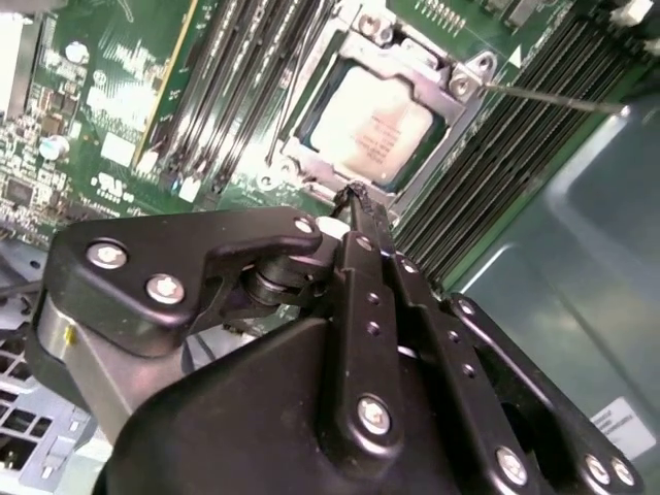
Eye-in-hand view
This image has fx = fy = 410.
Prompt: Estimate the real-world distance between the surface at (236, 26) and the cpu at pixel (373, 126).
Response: Approximately 6.9 cm.

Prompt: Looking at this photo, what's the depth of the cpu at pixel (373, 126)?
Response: It's about 17.9 cm away.

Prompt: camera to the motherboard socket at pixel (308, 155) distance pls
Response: Estimated at 18.7 cm.

